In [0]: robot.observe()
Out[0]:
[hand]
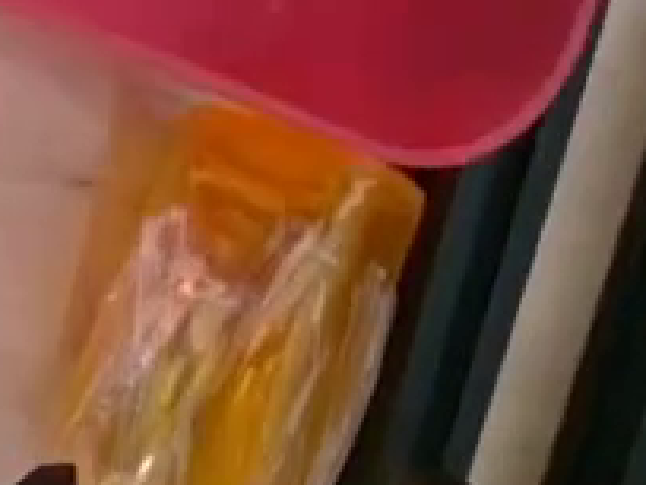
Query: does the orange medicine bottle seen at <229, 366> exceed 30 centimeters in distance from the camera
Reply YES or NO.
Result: NO.
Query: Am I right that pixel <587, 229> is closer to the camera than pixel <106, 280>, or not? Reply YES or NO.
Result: NO.
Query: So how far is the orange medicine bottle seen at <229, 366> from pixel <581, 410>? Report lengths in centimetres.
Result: 8.3 centimeters.
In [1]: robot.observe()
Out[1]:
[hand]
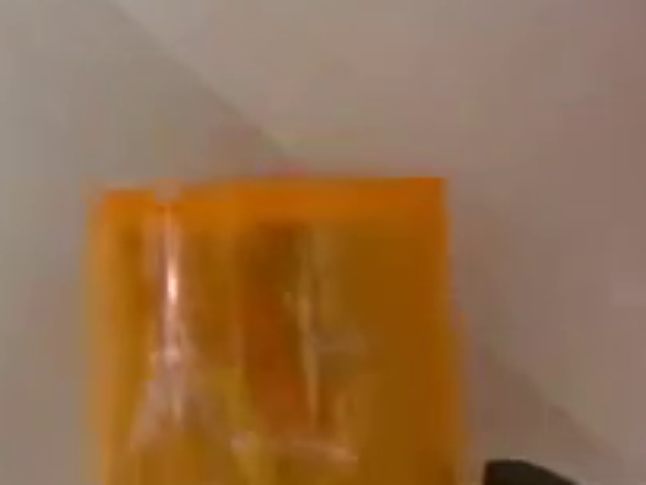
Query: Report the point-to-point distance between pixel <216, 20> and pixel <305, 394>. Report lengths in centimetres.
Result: 5.3 centimeters.
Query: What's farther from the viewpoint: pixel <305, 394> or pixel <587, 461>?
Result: Pixel <587, 461>.
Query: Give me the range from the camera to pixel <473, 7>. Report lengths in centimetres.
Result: 13.4 centimeters.
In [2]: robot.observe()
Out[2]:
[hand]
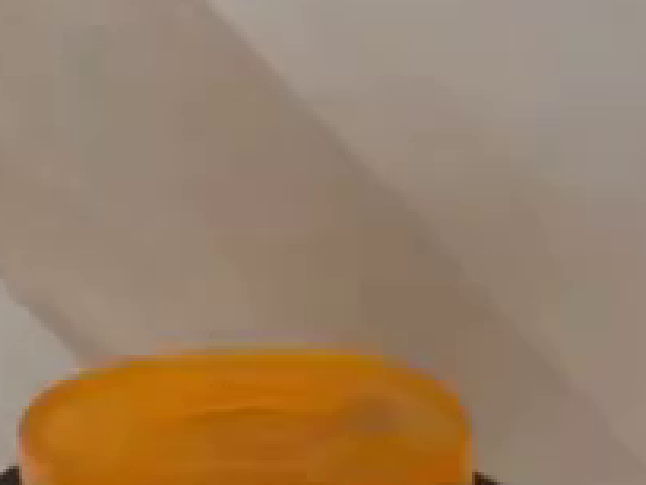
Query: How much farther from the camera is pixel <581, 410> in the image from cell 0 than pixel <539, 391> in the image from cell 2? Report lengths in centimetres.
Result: 6.1 centimeters.
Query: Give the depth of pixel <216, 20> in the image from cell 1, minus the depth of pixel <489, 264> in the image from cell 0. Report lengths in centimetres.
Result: -5.6 centimeters.
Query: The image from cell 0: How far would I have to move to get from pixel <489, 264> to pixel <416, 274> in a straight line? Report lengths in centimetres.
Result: 1.4 centimeters.
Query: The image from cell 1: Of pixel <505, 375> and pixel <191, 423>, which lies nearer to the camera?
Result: Pixel <191, 423>.
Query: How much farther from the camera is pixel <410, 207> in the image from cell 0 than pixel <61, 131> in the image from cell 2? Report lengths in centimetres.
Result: 3.2 centimeters.
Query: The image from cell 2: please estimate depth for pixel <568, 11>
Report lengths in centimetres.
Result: 13.8 centimeters.
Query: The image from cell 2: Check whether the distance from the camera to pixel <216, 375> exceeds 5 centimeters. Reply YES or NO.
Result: YES.
